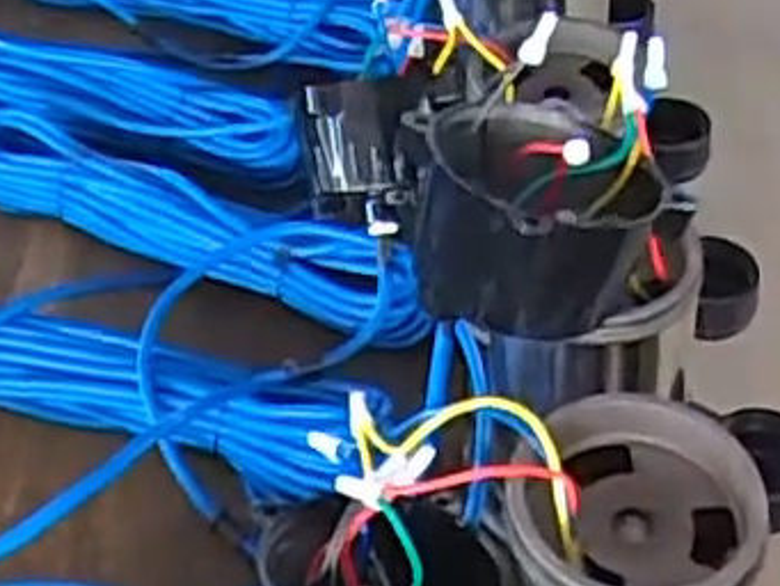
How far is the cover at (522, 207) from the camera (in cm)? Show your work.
Edge pixels: (411, 215), (660, 214)
Physical size ~ 10.1 cm
Size in the image = sqrt((660 - 411)**2 + (215 - 214)**2) = 249 px
Focal length ~ 1290 px
Depth = focal length * physical size / size in the image = 1290 * 10.1 / 249 = 52.3 cm
